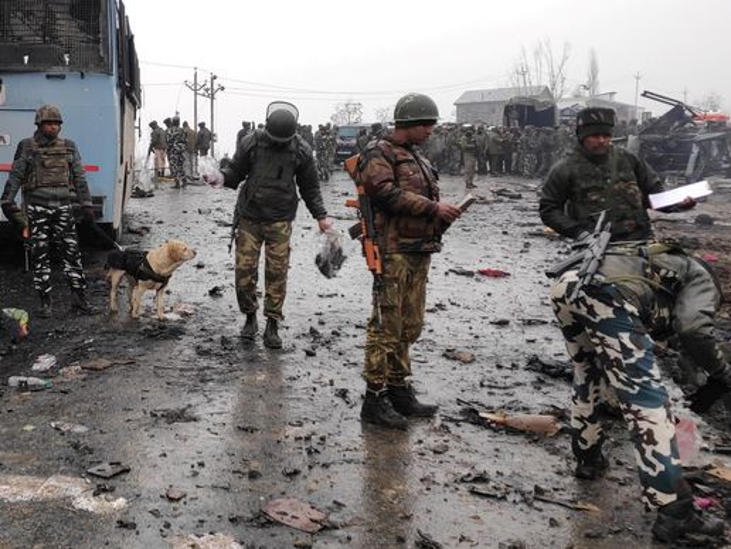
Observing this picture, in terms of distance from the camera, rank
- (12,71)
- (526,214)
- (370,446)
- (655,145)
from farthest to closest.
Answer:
(655,145) → (526,214) → (12,71) → (370,446)

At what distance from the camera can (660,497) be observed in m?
3.23

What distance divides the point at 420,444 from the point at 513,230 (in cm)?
1004

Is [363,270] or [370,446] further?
[363,270]

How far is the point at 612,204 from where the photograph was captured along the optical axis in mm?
3730

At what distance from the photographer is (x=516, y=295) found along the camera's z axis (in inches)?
330

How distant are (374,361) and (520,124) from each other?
31.0m

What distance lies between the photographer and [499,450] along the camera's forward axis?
4.25 meters

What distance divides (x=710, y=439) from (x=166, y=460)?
307 centimetres

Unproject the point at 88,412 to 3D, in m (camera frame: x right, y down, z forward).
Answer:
(-1.59, 0.79, 4.52)

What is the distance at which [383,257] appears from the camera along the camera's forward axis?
435 cm

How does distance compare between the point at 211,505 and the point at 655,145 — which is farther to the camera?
the point at 655,145

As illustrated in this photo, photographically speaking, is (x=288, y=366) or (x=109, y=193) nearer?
(x=288, y=366)

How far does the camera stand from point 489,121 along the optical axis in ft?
245

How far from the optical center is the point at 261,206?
5.93m

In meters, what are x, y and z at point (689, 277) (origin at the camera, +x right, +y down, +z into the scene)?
(1.43, 0.01, 3.45)

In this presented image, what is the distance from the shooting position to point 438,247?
4507mm

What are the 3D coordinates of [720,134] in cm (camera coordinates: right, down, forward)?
(964, -381, 2122)

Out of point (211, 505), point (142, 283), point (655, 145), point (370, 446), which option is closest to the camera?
point (211, 505)

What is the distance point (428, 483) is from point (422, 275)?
1229 mm

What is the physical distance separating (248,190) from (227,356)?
125 centimetres

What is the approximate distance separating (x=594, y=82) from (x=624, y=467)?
8109cm

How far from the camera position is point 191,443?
412 centimetres
